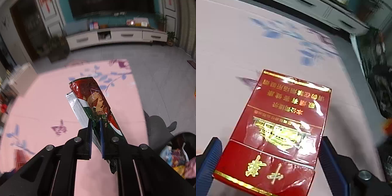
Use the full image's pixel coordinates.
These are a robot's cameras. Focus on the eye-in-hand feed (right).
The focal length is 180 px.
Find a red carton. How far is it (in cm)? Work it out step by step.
Location: (276, 137)
Opposite edges: (236, 124), (318, 151)
Size in the image = sqrt((318 - 236)^2 + (151 - 124)^2) = 86 px
True size ≈ 5.7 cm
Depth = focal length * true size / size in the image = 180 * 5.7 / 86 = 11.9 cm
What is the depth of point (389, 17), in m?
2.042
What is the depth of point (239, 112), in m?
0.241
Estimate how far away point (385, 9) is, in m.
1.956
